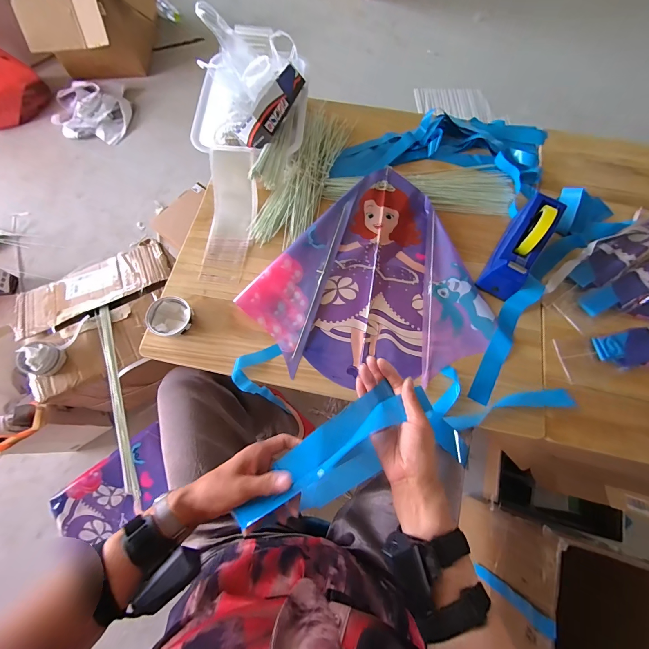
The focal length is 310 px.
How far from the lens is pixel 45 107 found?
172.1cm

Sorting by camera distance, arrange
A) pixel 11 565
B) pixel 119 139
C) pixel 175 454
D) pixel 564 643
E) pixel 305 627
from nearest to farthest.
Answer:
pixel 305 627
pixel 175 454
pixel 564 643
pixel 11 565
pixel 119 139

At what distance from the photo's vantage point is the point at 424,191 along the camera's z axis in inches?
30.07

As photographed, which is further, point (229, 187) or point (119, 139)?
point (119, 139)

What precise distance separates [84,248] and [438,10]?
2.414 m

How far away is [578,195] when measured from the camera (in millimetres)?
704

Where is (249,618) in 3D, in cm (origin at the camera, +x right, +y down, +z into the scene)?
(-6.3, 25.0, 26.7)

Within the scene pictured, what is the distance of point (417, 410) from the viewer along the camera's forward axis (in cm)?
40.9

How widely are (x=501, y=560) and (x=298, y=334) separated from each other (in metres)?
0.694

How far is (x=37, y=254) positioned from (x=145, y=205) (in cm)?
49.8

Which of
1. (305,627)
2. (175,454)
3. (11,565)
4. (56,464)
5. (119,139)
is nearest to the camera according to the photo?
(305,627)

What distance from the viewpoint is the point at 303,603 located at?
24.7 centimetres

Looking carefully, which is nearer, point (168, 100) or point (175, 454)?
point (175, 454)

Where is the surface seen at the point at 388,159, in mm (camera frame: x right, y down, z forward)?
(158, -406, 771)

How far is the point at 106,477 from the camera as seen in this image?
809 millimetres

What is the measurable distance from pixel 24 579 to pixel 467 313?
1814mm

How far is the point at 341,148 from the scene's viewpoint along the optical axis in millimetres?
785

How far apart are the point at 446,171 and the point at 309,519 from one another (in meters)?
0.843

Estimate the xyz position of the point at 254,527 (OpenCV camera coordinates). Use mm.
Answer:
(-82, 237, 365)

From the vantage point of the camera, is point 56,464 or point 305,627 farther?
point 56,464

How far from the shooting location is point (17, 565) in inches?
46.01

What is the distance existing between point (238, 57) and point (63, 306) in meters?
0.806

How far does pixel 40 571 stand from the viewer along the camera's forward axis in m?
1.195
